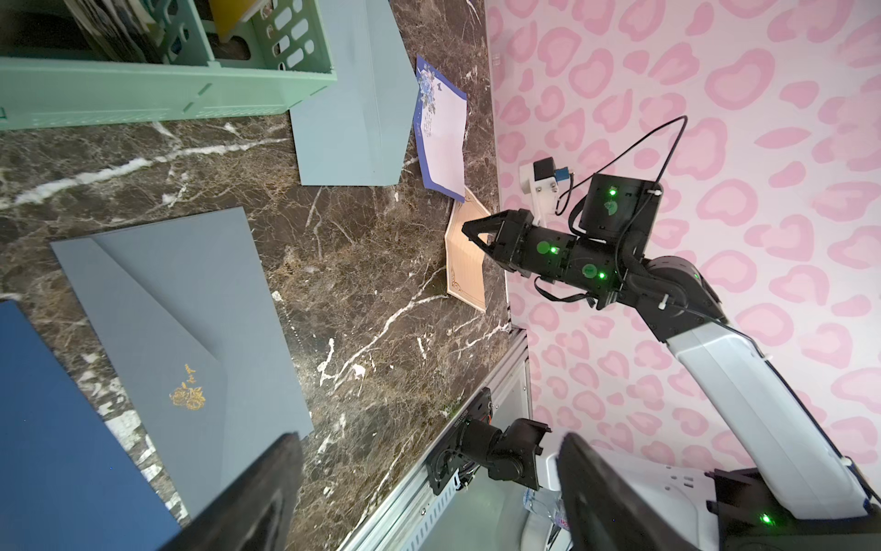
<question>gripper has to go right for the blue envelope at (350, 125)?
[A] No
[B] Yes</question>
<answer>[A]</answer>
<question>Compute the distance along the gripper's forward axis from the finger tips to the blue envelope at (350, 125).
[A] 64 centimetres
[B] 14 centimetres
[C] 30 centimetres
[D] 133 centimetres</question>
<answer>[C]</answer>
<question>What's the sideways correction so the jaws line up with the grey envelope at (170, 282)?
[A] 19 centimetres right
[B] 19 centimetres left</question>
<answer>[B]</answer>
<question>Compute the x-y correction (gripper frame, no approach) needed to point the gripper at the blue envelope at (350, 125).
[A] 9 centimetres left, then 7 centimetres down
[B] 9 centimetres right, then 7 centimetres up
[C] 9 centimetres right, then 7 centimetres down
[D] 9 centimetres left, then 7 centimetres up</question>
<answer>[D]</answer>
